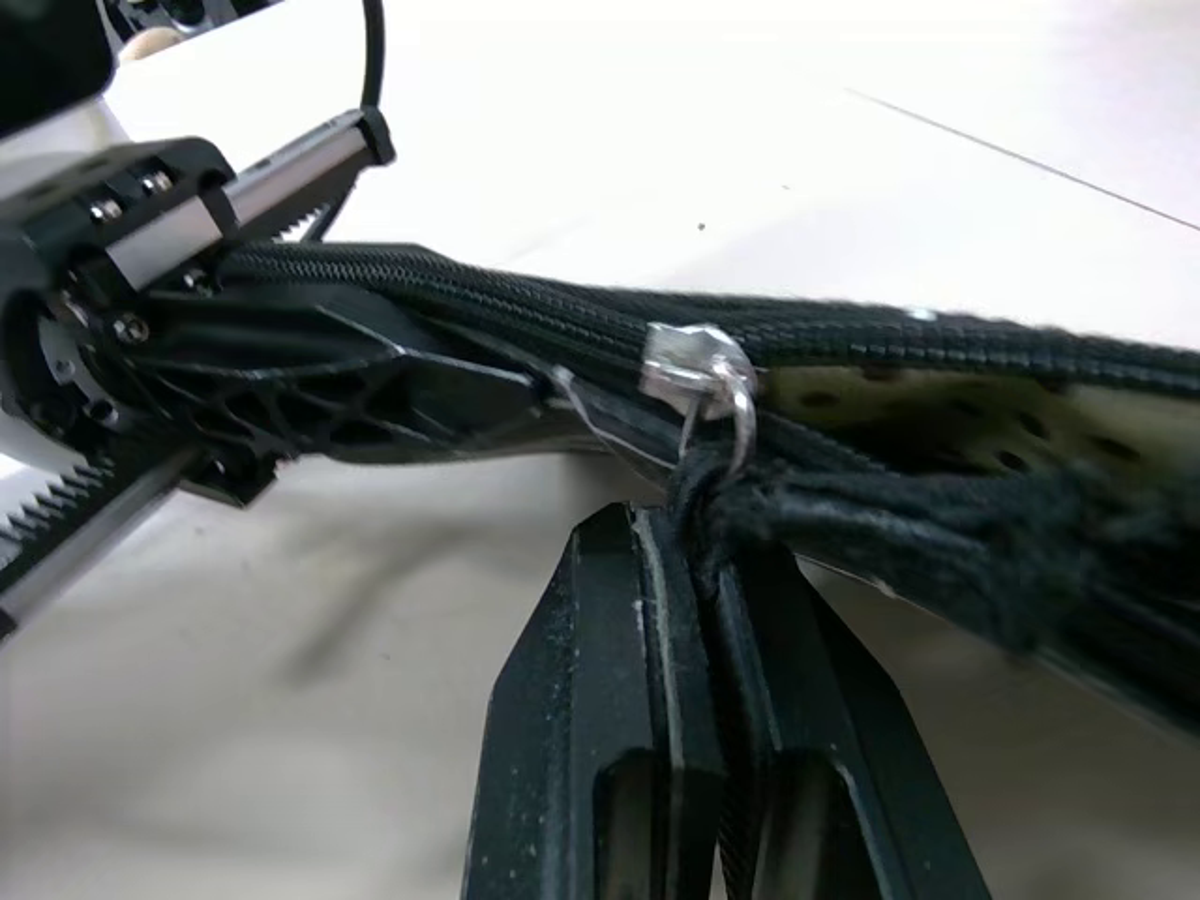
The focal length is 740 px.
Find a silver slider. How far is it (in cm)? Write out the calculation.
Pixel: (698, 368)
Endpoints: (647, 395), (754, 399)
Span in pixels = √((754 − 647)² + (399 − 395)²) = 107 px
Physical span ≈ 1.1 cm
Depth = focal length × physical span ÷ span in pixels = 740 × 1.1 ÷ 107 = 7.6 cm
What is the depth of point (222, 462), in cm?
13.9
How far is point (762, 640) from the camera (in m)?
0.07
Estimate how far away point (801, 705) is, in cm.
6.1
